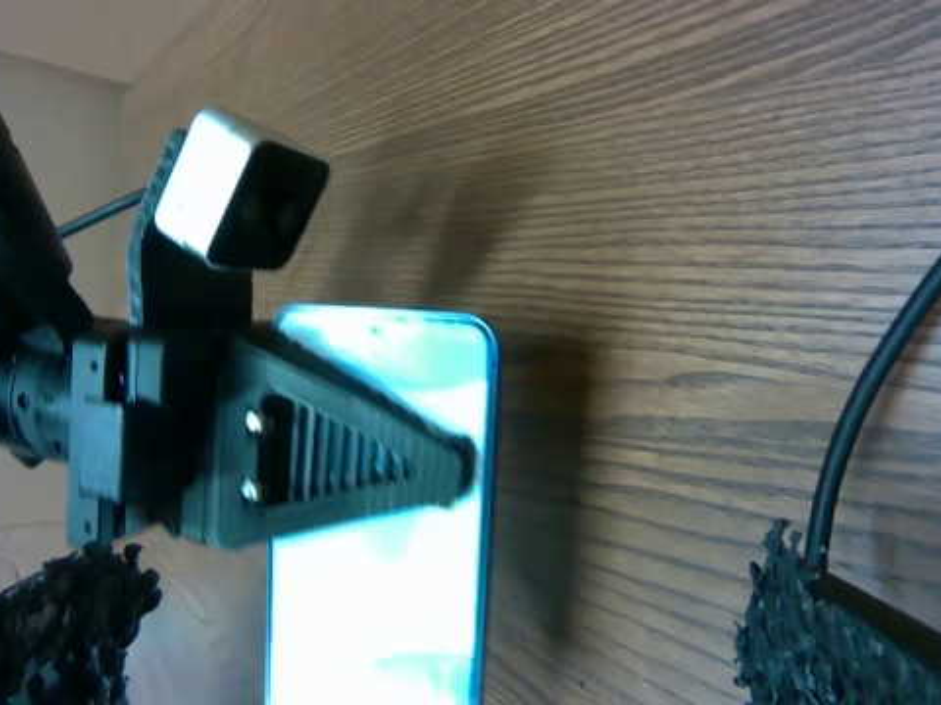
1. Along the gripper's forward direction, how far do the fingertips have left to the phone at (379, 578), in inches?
3
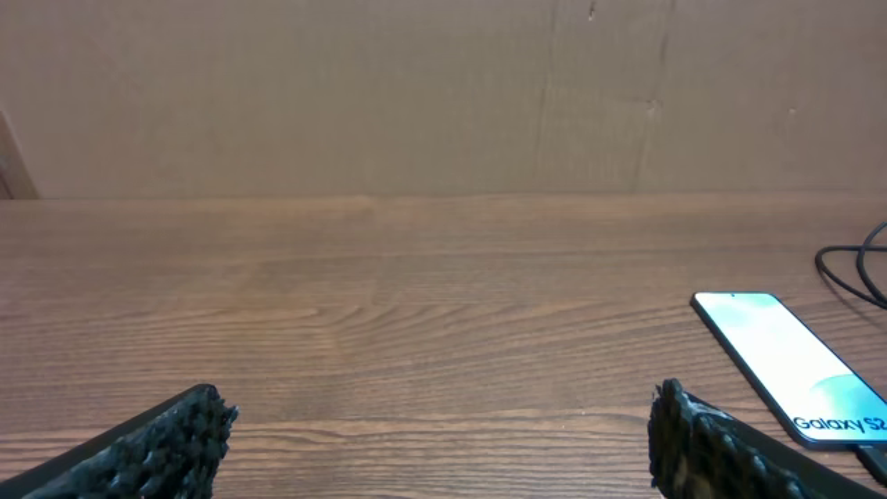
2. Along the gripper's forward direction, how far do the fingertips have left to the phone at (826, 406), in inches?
6
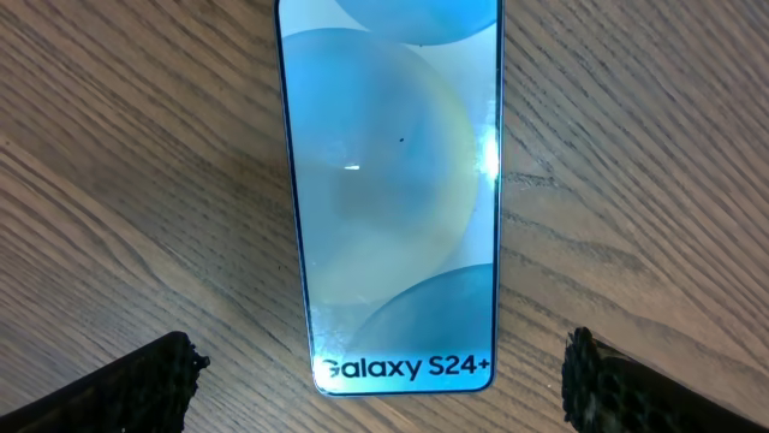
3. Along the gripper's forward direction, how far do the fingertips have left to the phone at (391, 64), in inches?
3
